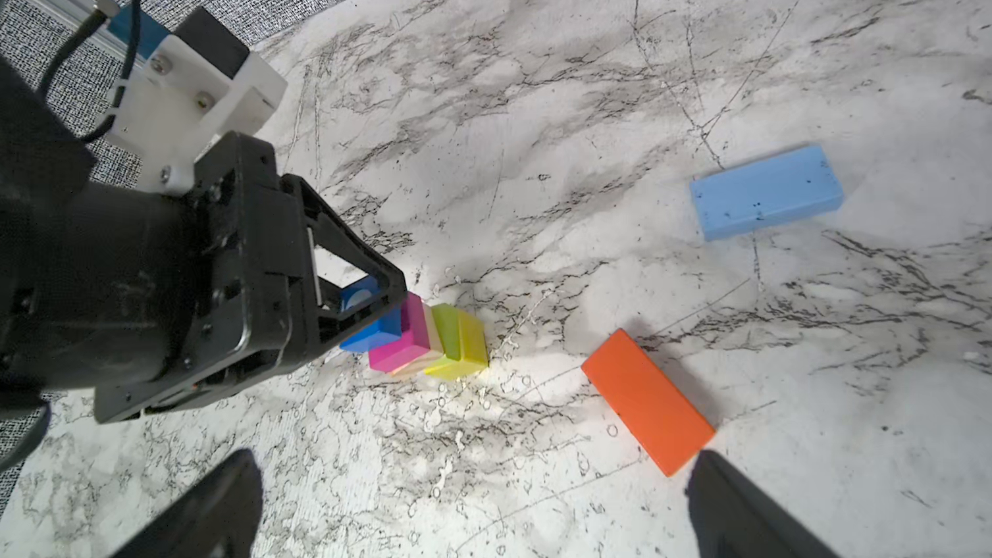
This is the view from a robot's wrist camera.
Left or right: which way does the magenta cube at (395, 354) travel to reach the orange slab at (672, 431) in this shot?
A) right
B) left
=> A)
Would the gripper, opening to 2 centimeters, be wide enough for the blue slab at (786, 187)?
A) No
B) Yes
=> A)
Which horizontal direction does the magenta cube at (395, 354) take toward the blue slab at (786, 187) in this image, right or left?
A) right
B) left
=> A)
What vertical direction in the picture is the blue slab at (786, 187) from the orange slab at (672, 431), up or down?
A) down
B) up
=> B)
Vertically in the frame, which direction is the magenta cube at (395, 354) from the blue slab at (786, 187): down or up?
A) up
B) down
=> B)
